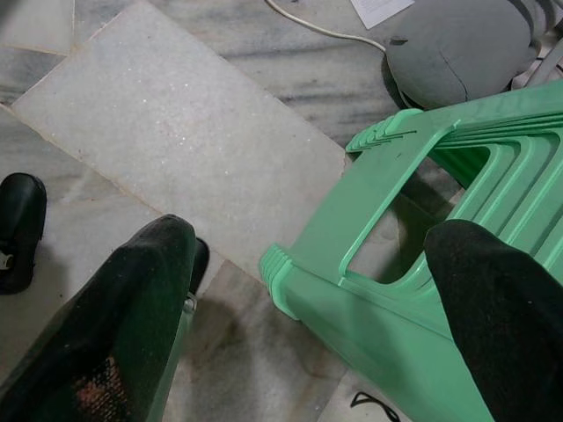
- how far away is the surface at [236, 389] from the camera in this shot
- 65.5 cm
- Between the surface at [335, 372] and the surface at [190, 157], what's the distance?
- 49.3 cm
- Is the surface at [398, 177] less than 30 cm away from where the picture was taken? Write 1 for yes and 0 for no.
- 0
